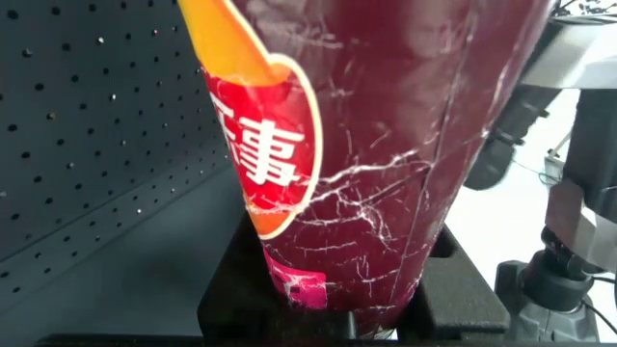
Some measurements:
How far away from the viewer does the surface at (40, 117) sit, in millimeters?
236 millimeters from the camera.
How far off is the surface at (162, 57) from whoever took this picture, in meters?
I'd estimate 0.306 meters.
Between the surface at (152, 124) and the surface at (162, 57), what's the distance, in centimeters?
Roughly 7.1 centimeters in a straight line.
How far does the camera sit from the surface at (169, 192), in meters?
It's 0.399 meters away.
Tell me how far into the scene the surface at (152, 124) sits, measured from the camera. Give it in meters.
It's 0.332 meters away.
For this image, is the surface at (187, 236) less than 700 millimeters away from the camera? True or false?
True
